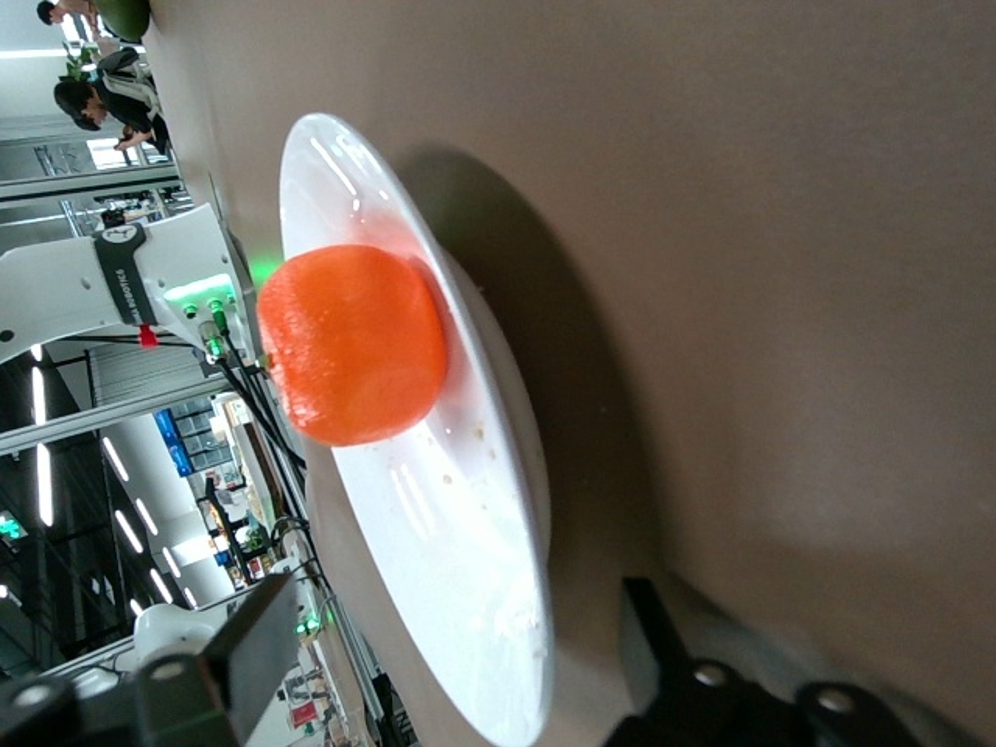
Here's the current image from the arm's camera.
the orange width estimate - 6.1 cm
the plate range from camera - 23.1 cm
